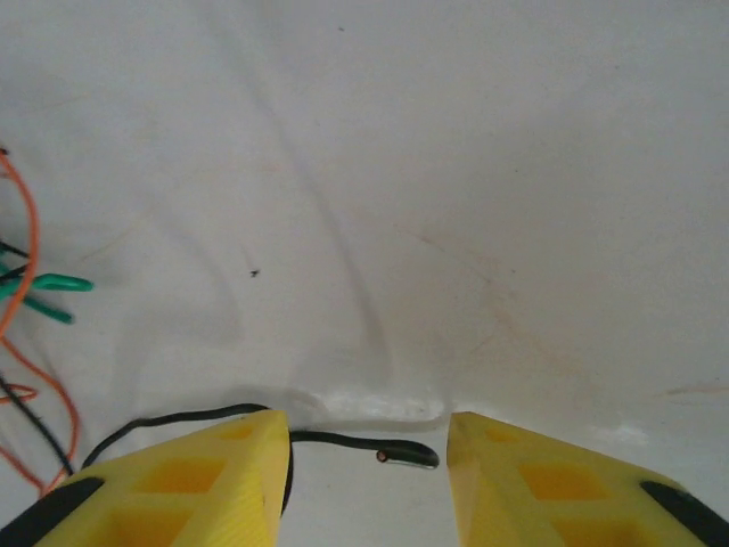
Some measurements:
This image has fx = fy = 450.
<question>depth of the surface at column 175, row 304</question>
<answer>5.3 in</answer>
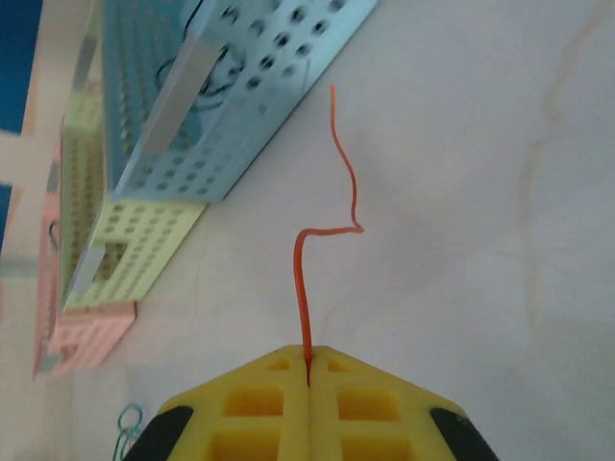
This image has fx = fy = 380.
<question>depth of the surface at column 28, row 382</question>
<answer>29.4 in</answer>
